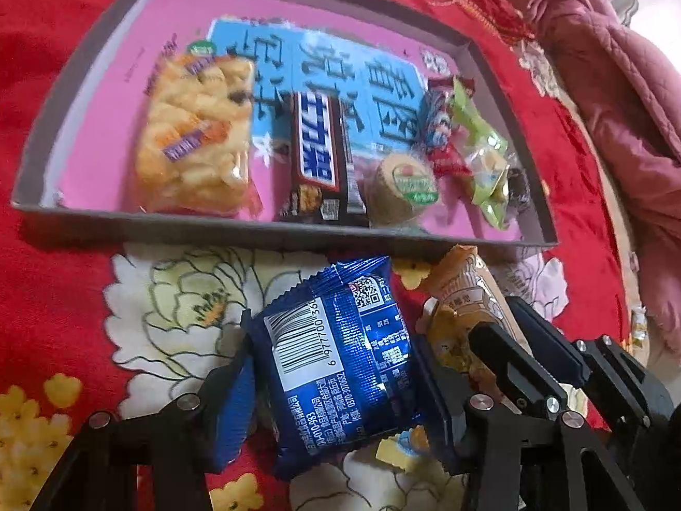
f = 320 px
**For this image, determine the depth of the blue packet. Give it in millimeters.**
approx. 103 mm

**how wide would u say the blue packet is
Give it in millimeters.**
approx. 50 mm

